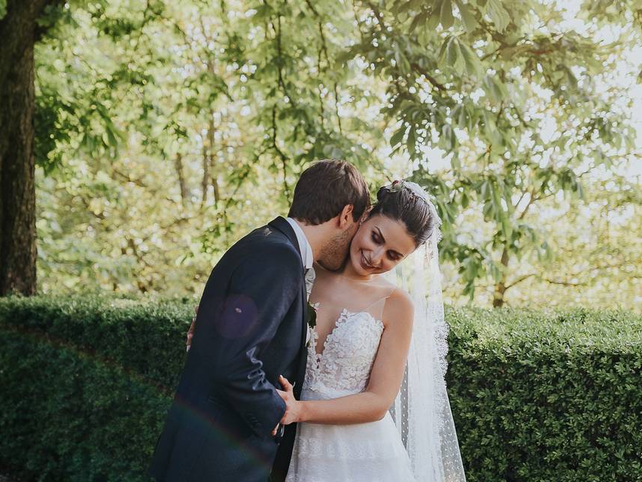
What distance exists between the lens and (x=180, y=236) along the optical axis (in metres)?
16.6

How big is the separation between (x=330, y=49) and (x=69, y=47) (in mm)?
3722

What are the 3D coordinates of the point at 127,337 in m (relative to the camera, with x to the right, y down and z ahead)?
(-1.53, 0.76, 5.44)

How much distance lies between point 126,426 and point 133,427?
9cm

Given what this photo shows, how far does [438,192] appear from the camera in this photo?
18.8ft

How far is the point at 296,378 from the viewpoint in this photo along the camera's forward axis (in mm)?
2682

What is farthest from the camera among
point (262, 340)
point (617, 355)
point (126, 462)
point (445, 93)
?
point (445, 93)

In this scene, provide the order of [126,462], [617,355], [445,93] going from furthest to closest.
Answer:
[445,93]
[126,462]
[617,355]

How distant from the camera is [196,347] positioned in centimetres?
244

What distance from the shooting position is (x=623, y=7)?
15.2 ft

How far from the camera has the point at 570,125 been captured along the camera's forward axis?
712 centimetres

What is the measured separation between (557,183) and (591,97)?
0.81 metres

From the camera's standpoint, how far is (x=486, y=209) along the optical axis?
220 inches

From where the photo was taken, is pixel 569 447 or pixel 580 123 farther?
pixel 580 123

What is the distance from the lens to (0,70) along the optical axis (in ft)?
24.5

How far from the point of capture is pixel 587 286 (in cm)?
1368

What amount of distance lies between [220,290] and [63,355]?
4144 millimetres

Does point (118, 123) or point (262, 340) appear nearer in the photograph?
point (262, 340)

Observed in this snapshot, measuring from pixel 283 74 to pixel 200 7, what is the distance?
94.3 inches

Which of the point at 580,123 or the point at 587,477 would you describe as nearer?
the point at 587,477

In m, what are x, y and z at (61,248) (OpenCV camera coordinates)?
(-3.86, 0.12, 10.30)

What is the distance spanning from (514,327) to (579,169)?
9.89 m

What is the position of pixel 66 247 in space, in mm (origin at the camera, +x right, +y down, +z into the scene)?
(-3839, 96, 10436)
